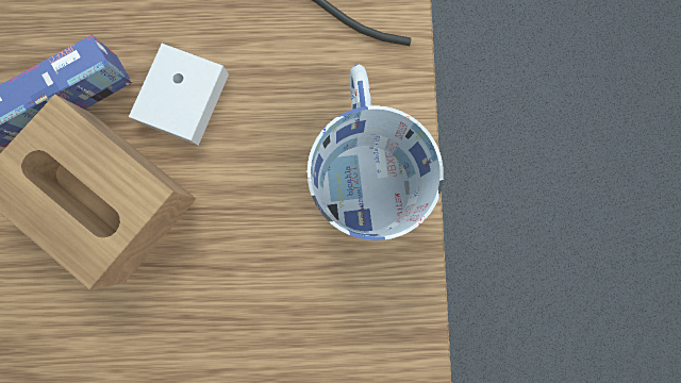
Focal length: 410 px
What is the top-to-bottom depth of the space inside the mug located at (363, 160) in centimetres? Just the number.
7.8
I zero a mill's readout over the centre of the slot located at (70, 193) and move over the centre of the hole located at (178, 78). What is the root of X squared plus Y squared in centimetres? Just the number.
11.1
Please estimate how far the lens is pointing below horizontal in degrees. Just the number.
83
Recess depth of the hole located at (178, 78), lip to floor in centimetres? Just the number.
1.1
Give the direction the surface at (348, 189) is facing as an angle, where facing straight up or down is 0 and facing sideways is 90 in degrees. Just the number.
0
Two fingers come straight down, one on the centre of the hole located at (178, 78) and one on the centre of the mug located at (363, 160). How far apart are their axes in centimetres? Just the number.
17.2
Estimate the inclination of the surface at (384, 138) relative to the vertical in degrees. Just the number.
5
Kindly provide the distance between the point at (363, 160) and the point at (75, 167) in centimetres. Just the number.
20.8
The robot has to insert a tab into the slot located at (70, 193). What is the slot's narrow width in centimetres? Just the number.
2.2
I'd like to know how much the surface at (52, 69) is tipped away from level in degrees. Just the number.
0
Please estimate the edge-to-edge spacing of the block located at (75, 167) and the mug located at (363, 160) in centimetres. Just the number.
9.7
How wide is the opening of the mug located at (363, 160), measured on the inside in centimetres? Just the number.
7.9
